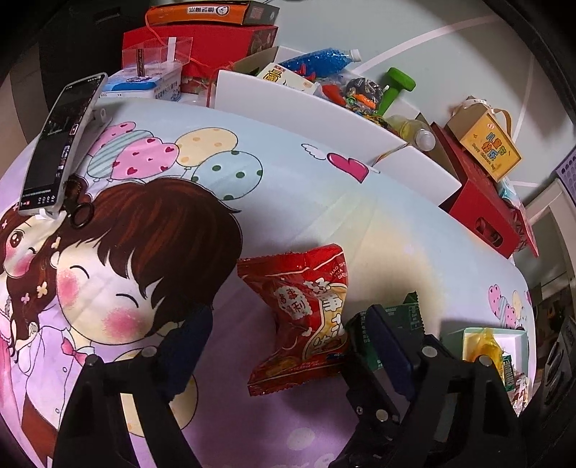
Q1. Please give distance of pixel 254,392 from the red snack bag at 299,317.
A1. About 0.051 meters

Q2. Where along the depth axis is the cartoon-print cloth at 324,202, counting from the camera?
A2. About 0.196 meters

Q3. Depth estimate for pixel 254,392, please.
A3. About 0.099 meters

